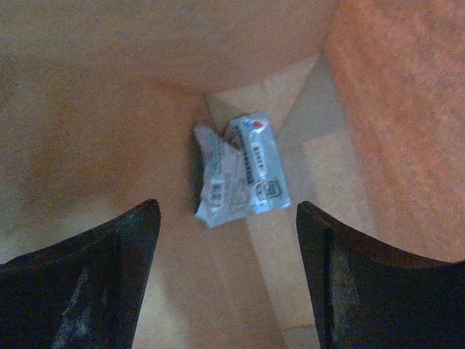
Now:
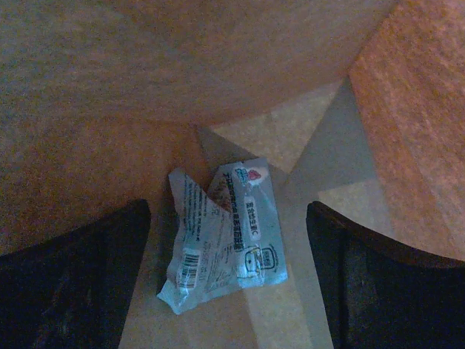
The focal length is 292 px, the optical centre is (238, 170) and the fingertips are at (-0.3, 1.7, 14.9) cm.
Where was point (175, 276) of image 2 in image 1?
[206, 198]
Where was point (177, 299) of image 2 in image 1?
[210, 216]
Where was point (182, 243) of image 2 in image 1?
[209, 175]
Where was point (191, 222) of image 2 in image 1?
[214, 160]
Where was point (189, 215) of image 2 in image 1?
[212, 155]
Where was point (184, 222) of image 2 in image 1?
[209, 160]
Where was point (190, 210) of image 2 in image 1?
[212, 151]
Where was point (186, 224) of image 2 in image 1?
[210, 162]
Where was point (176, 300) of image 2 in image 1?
[209, 216]
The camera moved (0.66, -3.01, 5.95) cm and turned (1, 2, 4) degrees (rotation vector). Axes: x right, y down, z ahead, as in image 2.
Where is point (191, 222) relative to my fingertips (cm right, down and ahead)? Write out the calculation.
Same point in image 1: (214, 160)
Lens distortion: small
Without the rotation = (214, 160) rotated by (-1, -2, -4) degrees = (203, 167)
Disparity in y = 167 - 222 = -55 px
Pixels from centre = 167 - 170 = -3 px
Depth = (focal length * move down - pixels from centre * move ahead) / disparity = (292 * (-3.01) - (-3) * 5.95) / (-55) = (-878.92 - (-17.85)) / (-55) = -861.07 / (-55) = 15.7 cm
Right of the camera = (x - centre x) * depth / focal length = (191 - 238) * 15.7 / 292 = -2.5 cm
Down from the camera = (y - centre y) * depth / focal length = (222 - 170) * 15.7 / 292 = 2.8 cm
From the fingertips = (right, down, depth) - fingertips = (-2.5, 2.8, 15.7) - (-0.3, 1.7, 14.9) = (-2.2, 1.1, 0.8) cm
Between the fingers? maybe
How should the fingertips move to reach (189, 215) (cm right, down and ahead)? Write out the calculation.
Same point in image 1: (212, 155)
Lens distortion: small
Without the rotation = (212, 155) rotated by (-1, -2, -4) degrees = (201, 162)
Disparity in y = 162 - 215 = -53 px
Pixels from centre = 162 - 170 = -8 px
Depth = (focal length * move down - pixels from centre * move ahead) / disparity = (292 * (-3.01) - (-8) * 5.95) / (-53) = (-878.92 - (-47.6)) / (-53) = -831.32 / (-53) = 15.7 cm
Right of the camera = (x - centre x) * depth / focal length = (189 - 238) * 15.7 / 292 = -2.6 cm
Down from the camera = (y - centre y) * depth / focal length = (215 - 170) * 15.7 / 292 = 2.4 cm
From the fingertips = (right, down, depth) - fingertips = (-2.6, 2.4, 15.7) - (-0.3, 1.7, 14.9) = (-2.3, 0.7, 0.8) cm
Between the fingers? maybe
